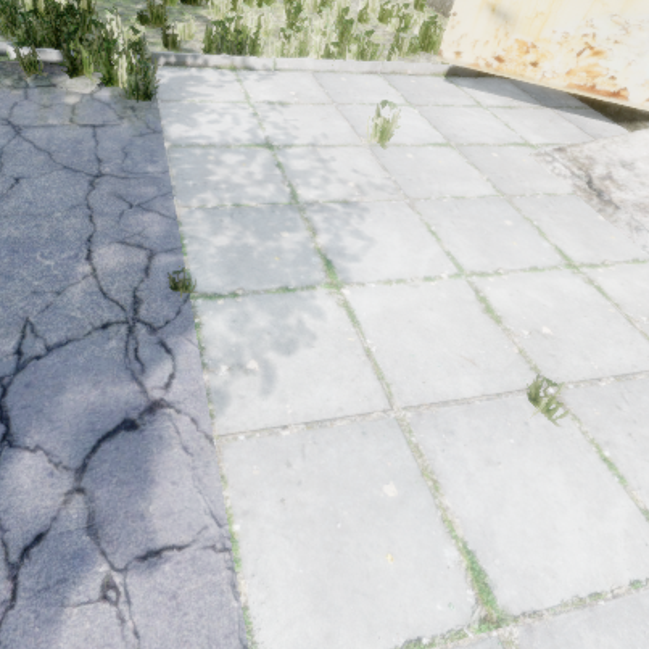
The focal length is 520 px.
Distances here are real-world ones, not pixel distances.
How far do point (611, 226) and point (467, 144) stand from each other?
164 centimetres

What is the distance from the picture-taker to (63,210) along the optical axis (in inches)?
140

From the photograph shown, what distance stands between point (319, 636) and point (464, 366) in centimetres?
169

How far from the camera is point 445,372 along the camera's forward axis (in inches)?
125

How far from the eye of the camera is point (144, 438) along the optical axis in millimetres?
2509

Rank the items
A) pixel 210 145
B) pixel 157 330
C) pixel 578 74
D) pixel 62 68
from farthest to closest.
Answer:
pixel 578 74, pixel 62 68, pixel 210 145, pixel 157 330

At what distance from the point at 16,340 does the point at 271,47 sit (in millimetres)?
5760

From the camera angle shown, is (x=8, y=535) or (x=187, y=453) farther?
(x=187, y=453)

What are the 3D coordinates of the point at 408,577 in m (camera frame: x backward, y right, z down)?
(-2.36, 0.33, 1.03)

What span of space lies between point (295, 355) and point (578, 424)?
5.31 ft

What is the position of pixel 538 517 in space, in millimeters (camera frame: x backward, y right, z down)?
(-2673, 986, 879)

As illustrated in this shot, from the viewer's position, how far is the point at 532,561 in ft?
8.28

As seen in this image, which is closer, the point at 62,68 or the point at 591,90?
the point at 62,68

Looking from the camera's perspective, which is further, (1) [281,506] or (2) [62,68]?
(2) [62,68]

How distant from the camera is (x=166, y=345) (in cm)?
291

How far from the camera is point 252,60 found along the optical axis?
5.96 meters

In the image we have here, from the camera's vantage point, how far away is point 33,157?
394 cm

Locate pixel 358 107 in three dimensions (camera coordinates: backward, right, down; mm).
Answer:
(-5762, 383, -2540)

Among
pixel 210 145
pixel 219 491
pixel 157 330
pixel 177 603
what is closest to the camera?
pixel 177 603

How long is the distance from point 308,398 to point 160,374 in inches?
31.9

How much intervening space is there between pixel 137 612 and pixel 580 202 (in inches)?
191

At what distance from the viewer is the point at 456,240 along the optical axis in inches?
165

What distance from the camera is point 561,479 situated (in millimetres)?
2846
